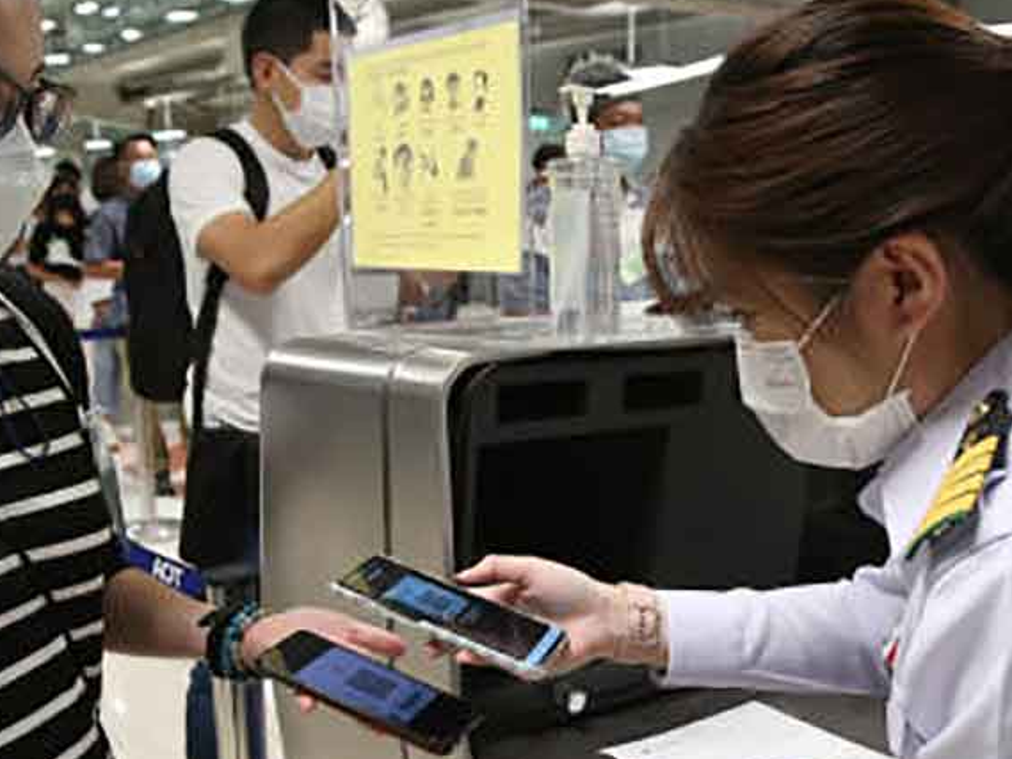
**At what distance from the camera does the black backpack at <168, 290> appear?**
1.94 m

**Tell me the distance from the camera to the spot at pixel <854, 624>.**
1.07 m

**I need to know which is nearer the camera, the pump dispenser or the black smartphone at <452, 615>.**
the black smartphone

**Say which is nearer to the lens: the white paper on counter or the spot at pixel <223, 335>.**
the white paper on counter

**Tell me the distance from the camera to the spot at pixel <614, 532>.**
1.23 m

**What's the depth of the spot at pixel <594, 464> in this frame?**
1.22 m

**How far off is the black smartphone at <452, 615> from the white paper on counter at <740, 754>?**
0.25 m

